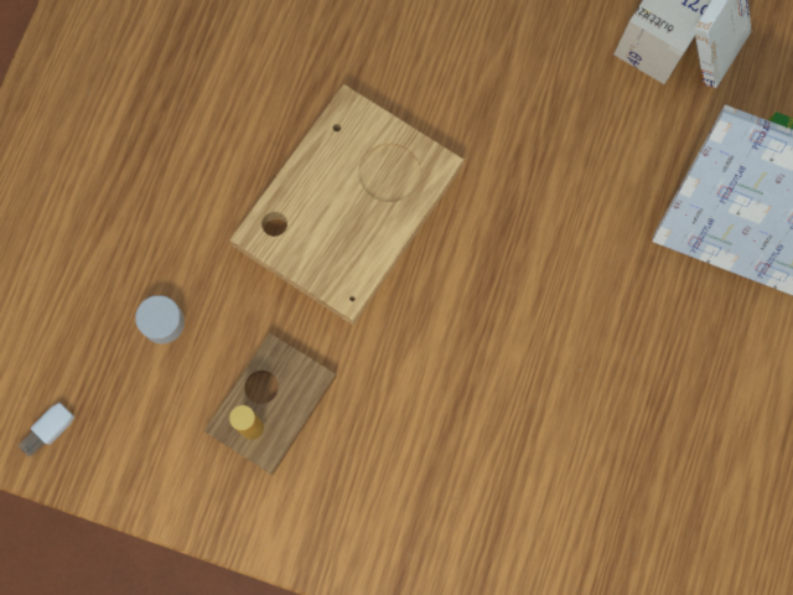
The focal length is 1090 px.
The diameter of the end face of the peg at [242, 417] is 1.7 cm.
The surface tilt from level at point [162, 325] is 0 deg.
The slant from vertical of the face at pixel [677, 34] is 90 deg.
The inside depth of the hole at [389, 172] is 0.4 cm.
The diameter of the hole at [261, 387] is 2.5 cm.
